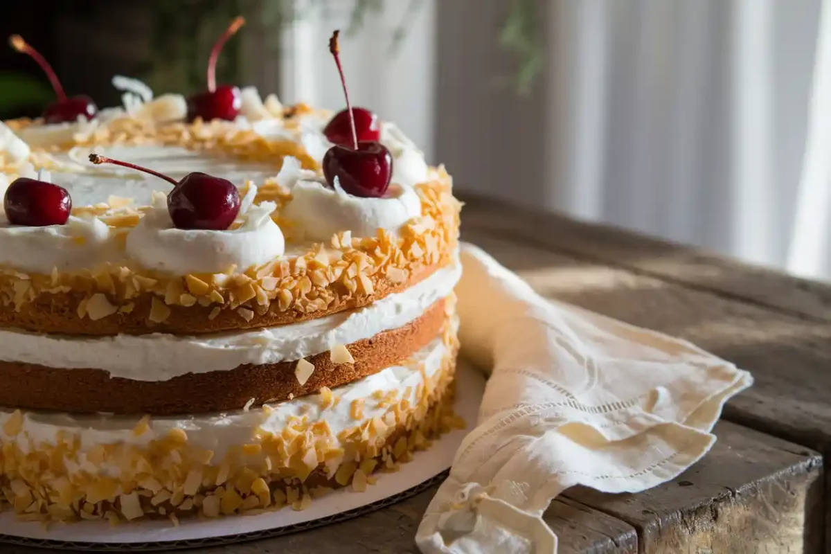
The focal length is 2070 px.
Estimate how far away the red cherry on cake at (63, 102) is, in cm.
85.0
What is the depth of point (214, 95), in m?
0.850
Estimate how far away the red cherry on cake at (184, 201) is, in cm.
67.1
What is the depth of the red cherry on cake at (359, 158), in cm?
71.3
